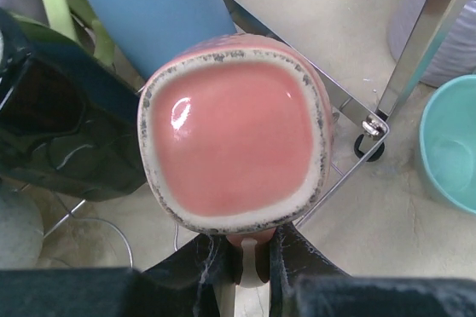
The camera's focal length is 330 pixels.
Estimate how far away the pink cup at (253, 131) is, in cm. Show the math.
Actual span ≈ 4.6 cm
Endpoints: (141, 147), (332, 121)
Span in pixels = √((332 − 141)² + (147 − 121)²) = 193 px
Depth = focal length × actual span ÷ span in pixels = 330 × 4.6 ÷ 193 = 7.9 cm
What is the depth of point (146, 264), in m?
0.258
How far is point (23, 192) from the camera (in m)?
0.216
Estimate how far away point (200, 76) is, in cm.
7.5
